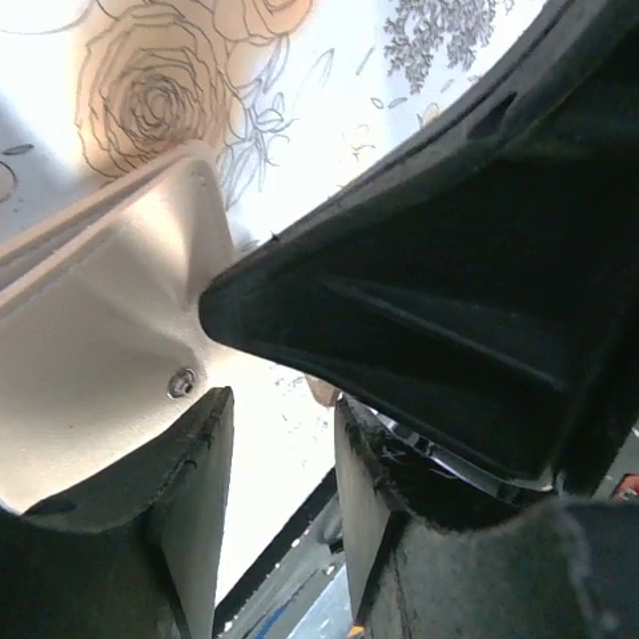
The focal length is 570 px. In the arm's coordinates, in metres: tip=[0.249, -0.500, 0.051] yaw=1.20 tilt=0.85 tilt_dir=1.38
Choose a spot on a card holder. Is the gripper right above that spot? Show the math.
Card holder: pixel (47, 356)
Where the gripper would land: (192, 338)
Error right in the image: about -0.043 m
Error up in the image: about 0.034 m (measured in the arm's xy plane; from this camera angle, the point appears below the landing spot)
Image right, in the arm's axes = (cos(yaw), sin(yaw)) = (cos(1.20), sin(1.20)) = (0.362, 0.932)
Image up, in the arm's axes = (-sin(yaw), cos(yaw)) = (-0.932, 0.362)
Move = error right * image right + error up * image up = -0.043 * (0.362, 0.932) + 0.034 * (-0.932, 0.362) = (-0.047, -0.028) m
Goal = tip + move = (0.249, -0.500) + (-0.047, -0.028) = (0.202, -0.528) m
Distance to move = sqrt((-0.047)^2 + (-0.028)^2) = 0.055 m
Lined up (within 0.02 m)? 0.055 >= 0.02, so no
